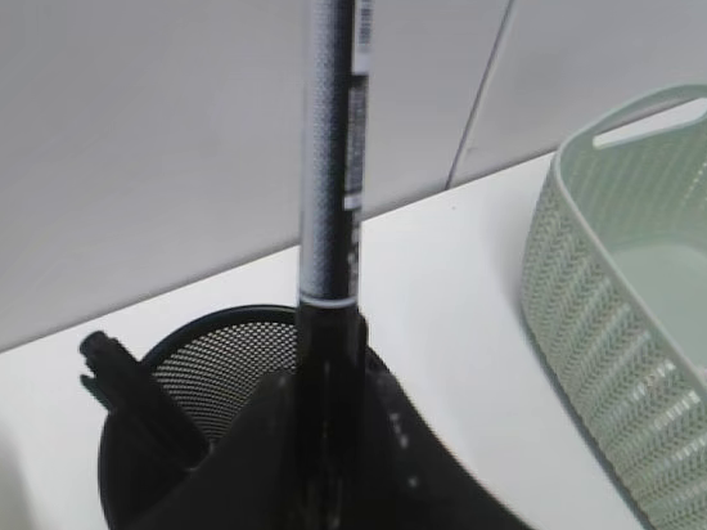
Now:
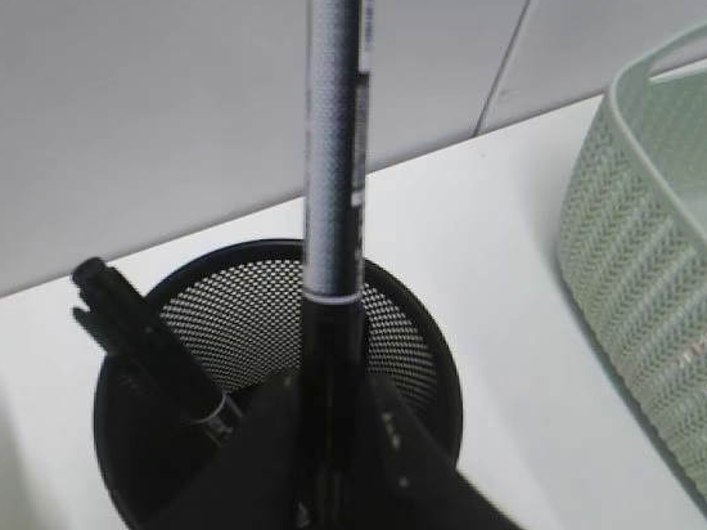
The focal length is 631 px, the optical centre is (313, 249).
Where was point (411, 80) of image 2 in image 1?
[384, 144]
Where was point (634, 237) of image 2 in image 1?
[580, 292]
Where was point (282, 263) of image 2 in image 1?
[268, 325]
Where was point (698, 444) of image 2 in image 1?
[649, 477]
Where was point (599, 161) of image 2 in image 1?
[548, 222]
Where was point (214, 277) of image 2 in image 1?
[202, 338]
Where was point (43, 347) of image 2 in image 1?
[47, 397]
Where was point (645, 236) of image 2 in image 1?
[589, 292]
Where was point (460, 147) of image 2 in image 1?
[433, 200]
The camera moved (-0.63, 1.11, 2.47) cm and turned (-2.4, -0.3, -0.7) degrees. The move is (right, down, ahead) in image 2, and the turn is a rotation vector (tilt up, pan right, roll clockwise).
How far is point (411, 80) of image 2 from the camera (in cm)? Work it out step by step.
In image 1: (384, 144)
Lens distortion: small
Without the rotation = (384, 144) rotated by (2.4, 0.3, 0.7) degrees = (389, 117)
Disparity in y = 117 - 80 = 37 px
Pixels from centre = 117 - 249 = -132 px
Depth = (focal length × move down - pixels from centre × move ahead) / disparity = (631 × 1.11 - (-132) × 2.47) / 37 = (700.41 - (-326.04)) / 37 = 1026.45 / 37 = 27.7 cm
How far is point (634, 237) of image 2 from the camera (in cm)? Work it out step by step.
In image 1: (580, 292)
Lens distortion: small
Without the rotation = (580, 292) rotated by (2.4, 0.3, 0.7) degrees = (583, 269)
Disparity in x = 583 - 634 = -51 px
Pixels from centre = 583 - 313 = 270 px
Depth = (focal length × move right - pixels from centre × move ahead) / disparity = (631 × (-0.63) - 270 × 2.47) / (-51) = (-397.53 - 666.9) / (-51) = -1064.43 / (-51) = 20.9 cm
